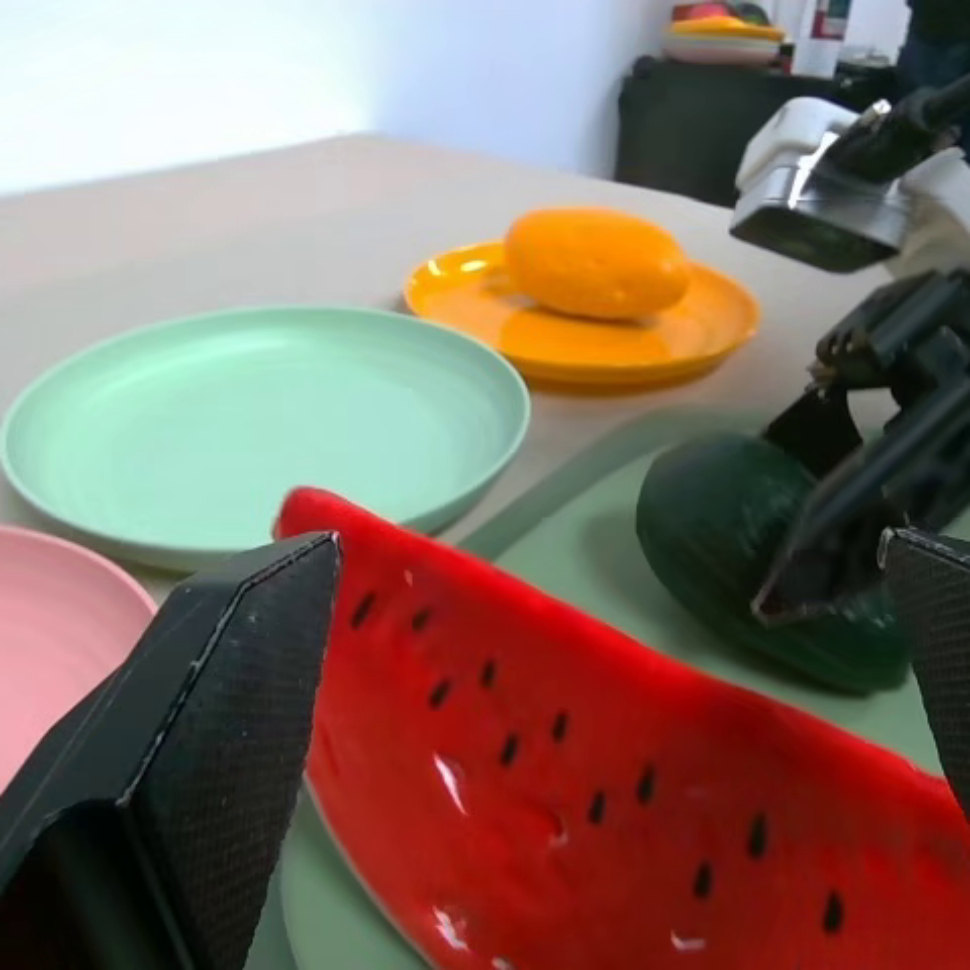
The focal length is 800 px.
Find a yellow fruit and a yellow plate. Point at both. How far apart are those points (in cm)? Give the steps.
Yellow fruit: at (603, 263), depth: about 42.3 cm
Yellow plate: at (463, 292), depth: about 46.0 cm
Gap across the image: about 7.8 cm
Depth gap = 46.0 - 42.3 = 3.7 cm
Total distance = sqrt(gap across the image^2 + depth gap^2) = sqrt(7.8^2 + 3.7^2) = 8.6 cm
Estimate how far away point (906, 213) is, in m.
0.215
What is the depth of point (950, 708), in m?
0.087
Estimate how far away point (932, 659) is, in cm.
9.2
